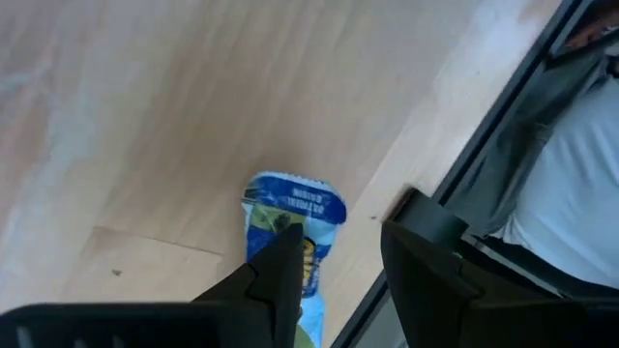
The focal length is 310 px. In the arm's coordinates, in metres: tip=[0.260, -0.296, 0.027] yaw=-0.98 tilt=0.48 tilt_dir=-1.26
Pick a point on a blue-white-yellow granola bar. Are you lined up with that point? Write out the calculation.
Blue-white-yellow granola bar: at (290, 206)
Spot straight below the gripper: (339, 230)
Error right in the picture: about -0.016 m
Error up in the picture: about 0.011 m
Picture right, in the arm's axes = (cos(yaw), sin(yaw)) = (cos(-0.98), sin(-0.98)) = (0.557, -0.830)
Picture up, in the arm's axes = (-sin(yaw), cos(yaw)) = (0.830, 0.557)
Move = error right * picture right + error up * picture up = -0.016 * (0.557, -0.830) + 0.011 * (0.830, 0.557) = (0.000, 0.019) m
Target = tip + move = (0.260, -0.296) + (0.000, 0.019) = (0.260, -0.277) m
Distance to move = sqrt(0.000^2 + 0.019^2) = 0.019 m
Lined up (within 0.02 m)? 0.019 < 0.02, so yes
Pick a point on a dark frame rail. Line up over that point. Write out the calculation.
Dark frame rail: at (503, 106)
Spot straight below the gripper: (339, 230)
Error right in the picture: about 0.103 m
Error up in the picture: about 0.027 m
Picture right, in the arm's axes = (cos(yaw), sin(yaw)) = (cos(-0.98), sin(-0.98)) = (0.557, -0.830)
Picture up, in the arm's axes = (-sin(yaw), cos(yaw)) = (0.830, 0.557)
Move = error right * picture right + error up * picture up = 0.103 * (0.557, -0.830) + 0.027 * (0.830, 0.557) = (0.080, -0.070) m
Target = tip + move = (0.260, -0.296) + (0.080, -0.070) = (0.340, -0.366) m
Distance to move = sqrt(0.080^2 + (-0.070)^2) = 0.106 m
Lined up to begin with (within 0.02 m)? 0.106 >= 0.02, so no
